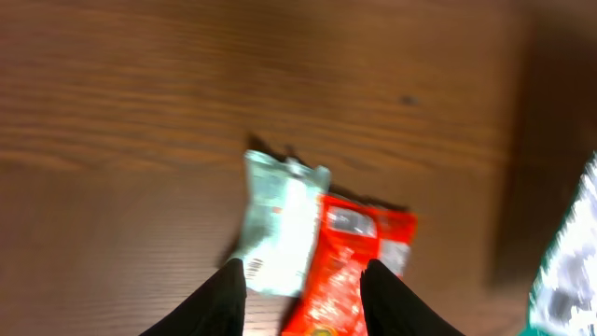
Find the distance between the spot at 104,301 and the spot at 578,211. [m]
About 0.440 meters.
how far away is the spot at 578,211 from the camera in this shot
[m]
About 0.279 meters.
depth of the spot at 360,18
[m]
About 0.323 meters.
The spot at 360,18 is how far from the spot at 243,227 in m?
About 0.249 meters.
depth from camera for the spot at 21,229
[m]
About 0.253 meters.
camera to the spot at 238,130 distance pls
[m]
About 0.294 meters.
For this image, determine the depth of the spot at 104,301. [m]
About 0.267 meters.
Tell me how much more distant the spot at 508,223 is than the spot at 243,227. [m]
About 0.074 meters.
